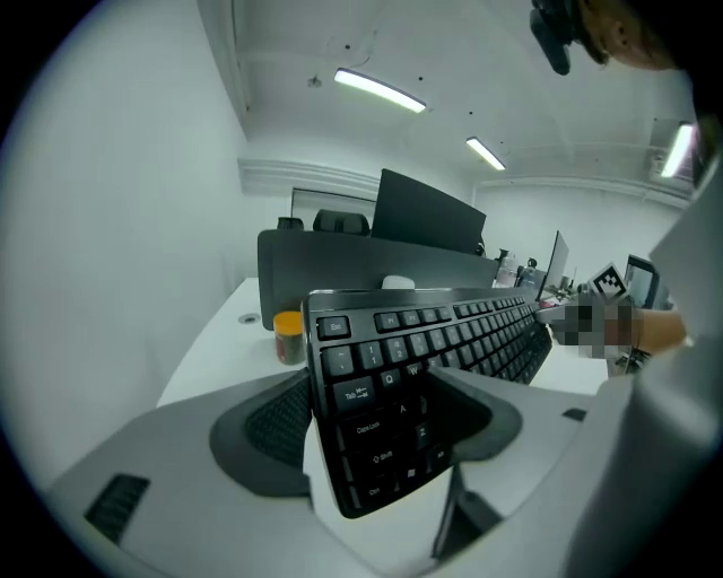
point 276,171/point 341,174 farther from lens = point 341,174
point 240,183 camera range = 7.2 feet
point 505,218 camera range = 9.9 feet
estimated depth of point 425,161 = 10.2 feet
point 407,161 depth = 9.8 feet
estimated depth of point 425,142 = 9.5 feet
